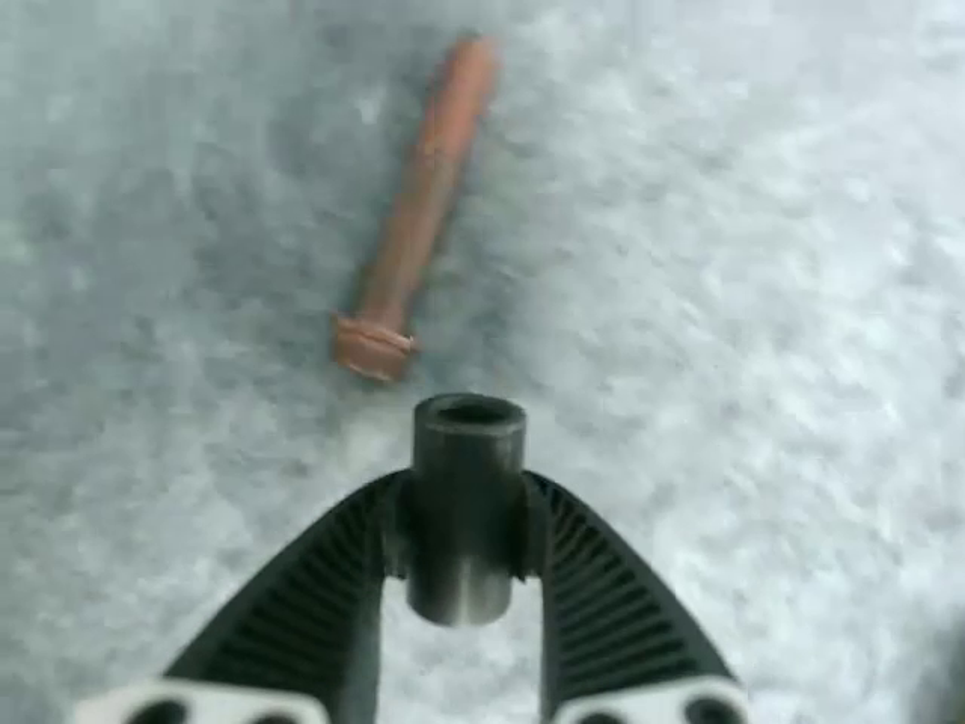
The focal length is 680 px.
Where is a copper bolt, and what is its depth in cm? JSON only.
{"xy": [415, 213], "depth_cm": 13.7}
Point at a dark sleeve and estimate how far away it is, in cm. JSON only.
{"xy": [466, 453], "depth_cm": 10.7}
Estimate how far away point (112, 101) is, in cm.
13.5
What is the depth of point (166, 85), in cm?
13.7
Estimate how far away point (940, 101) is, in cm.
16.5
